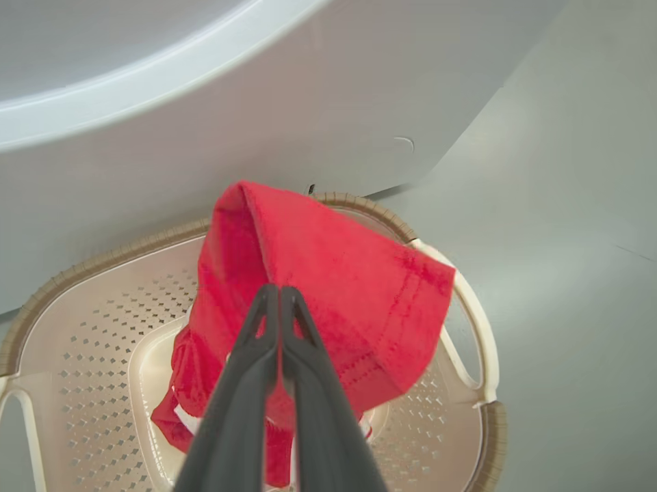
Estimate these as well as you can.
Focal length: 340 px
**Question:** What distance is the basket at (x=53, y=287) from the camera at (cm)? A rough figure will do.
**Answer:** approx. 18 centimeters

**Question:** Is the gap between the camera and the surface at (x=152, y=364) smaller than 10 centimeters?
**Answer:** no

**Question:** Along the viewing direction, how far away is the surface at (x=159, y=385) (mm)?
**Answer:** approx. 269 millimeters

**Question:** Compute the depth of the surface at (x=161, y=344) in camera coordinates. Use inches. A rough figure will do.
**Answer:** approx. 11 inches

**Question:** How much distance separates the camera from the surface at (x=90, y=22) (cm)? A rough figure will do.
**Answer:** approx. 12 centimeters

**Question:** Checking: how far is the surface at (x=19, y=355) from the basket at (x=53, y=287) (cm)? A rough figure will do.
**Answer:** approx. 4 centimeters

